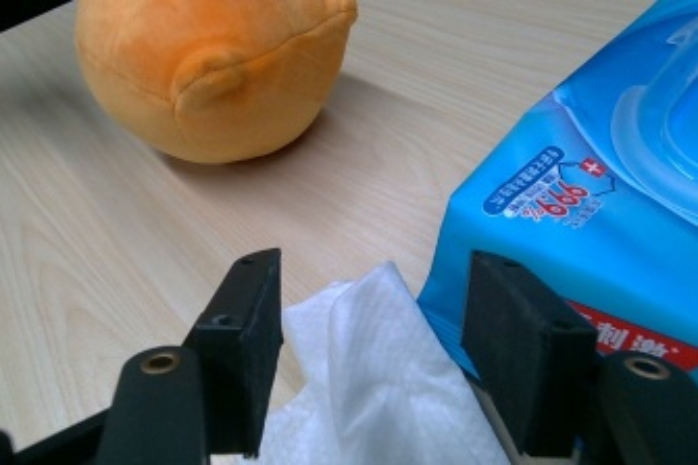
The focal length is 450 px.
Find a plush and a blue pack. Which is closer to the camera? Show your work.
Plush: pixel (211, 63), depth: about 18.4 cm
Blue pack: pixel (640, 176), depth: about 13.2 cm
Comparison: 13.2 < 18.4
Answer: blue pack
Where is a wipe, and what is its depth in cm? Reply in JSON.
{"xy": [378, 418], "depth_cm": 13.9}
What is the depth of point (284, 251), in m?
0.21
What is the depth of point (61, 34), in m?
0.45
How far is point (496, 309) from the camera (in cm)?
8.6
